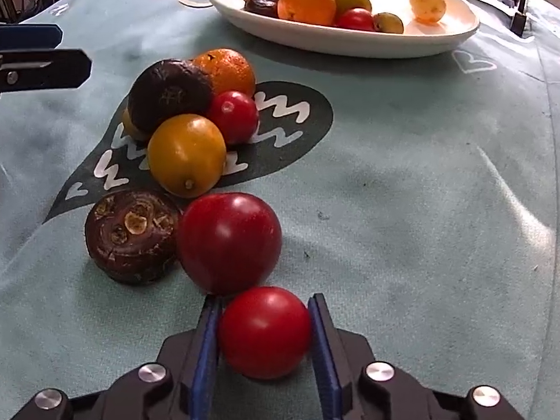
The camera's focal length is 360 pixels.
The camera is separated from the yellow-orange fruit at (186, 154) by 148 mm.
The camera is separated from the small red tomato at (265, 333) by 101 mm.
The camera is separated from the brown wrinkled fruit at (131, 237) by 135 mm.
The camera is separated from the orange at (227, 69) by 189 mm.
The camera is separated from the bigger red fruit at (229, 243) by 115 mm.
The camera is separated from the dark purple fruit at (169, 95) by 153 mm.
